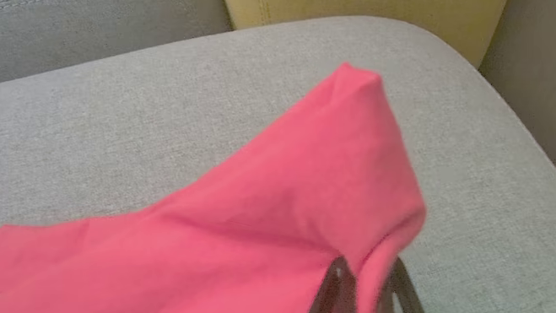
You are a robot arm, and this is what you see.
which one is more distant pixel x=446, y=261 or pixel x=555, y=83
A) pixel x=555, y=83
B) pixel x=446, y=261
A
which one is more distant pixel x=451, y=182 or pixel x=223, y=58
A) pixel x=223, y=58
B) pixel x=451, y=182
A
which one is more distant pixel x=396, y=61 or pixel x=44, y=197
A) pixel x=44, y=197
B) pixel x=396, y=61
B
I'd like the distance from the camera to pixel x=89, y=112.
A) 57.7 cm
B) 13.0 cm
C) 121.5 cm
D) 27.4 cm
D
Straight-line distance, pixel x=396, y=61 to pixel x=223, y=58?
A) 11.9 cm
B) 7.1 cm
A
